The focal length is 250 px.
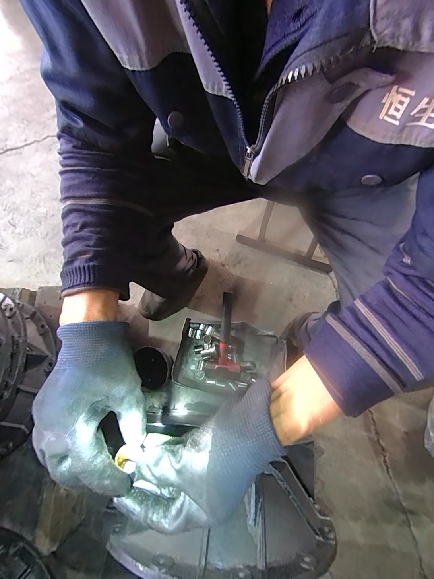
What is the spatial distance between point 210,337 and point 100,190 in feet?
1.751

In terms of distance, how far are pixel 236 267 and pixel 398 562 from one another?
84.0 centimetres

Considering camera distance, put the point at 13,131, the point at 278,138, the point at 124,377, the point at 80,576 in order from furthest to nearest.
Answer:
the point at 13,131, the point at 80,576, the point at 124,377, the point at 278,138

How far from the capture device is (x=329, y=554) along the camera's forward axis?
365mm

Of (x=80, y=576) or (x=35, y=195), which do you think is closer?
(x=80, y=576)

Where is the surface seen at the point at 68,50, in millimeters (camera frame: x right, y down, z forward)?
(-118, -190, 200)

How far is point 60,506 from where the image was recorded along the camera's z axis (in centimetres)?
57.1

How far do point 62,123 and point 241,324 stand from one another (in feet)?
1.942

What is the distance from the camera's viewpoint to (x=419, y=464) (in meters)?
0.649

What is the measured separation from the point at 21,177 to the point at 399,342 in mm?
1233

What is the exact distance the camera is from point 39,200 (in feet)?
3.016

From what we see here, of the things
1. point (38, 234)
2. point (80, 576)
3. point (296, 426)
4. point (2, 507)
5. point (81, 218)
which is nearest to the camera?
point (296, 426)

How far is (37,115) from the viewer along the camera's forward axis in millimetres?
993

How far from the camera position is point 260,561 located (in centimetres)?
31.7

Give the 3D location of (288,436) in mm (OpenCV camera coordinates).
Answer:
(61, 126, 215)

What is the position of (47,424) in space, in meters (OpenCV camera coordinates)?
(-0.137, 0.109, 0.203)

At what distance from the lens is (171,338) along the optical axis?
777 millimetres

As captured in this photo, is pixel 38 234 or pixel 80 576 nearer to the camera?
pixel 80 576

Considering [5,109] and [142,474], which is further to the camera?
[5,109]

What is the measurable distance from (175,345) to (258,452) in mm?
587

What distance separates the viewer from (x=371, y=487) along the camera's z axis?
0.643 meters

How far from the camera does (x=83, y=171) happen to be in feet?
0.908

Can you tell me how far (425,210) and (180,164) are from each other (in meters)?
0.334
